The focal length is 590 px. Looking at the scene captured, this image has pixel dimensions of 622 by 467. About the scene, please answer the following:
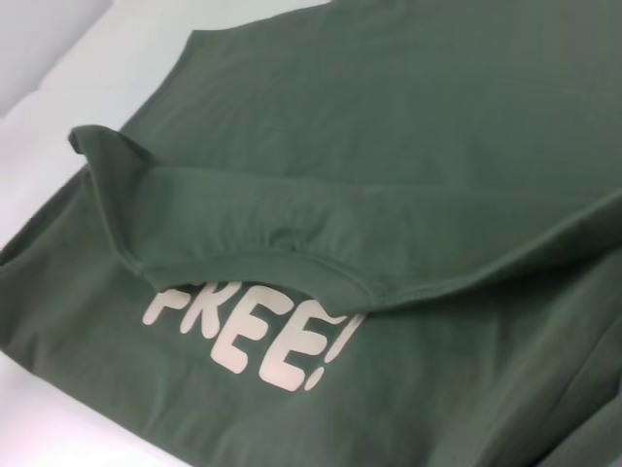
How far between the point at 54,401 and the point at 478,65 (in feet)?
1.15

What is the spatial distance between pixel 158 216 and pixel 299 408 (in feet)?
0.75

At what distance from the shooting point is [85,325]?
0.41m

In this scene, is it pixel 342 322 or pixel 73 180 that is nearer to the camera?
pixel 342 322

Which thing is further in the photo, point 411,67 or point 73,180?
point 73,180

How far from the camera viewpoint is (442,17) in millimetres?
458

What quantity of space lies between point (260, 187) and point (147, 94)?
0.28 meters

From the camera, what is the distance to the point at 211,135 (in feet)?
1.67

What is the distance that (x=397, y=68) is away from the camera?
0.44 metres

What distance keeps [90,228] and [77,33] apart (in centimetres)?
52.0

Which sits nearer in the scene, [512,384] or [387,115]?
[512,384]

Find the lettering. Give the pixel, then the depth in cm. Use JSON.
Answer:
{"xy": [230, 356], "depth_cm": 33.1}

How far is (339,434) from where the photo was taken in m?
0.27

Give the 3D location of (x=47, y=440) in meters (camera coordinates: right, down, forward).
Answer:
(-0.162, 0.123, 0.357)

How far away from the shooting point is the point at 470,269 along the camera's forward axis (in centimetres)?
29.2

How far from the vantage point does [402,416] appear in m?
0.26

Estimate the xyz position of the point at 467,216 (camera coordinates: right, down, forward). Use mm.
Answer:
(80, -10, 313)

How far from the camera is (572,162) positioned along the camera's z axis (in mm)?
309
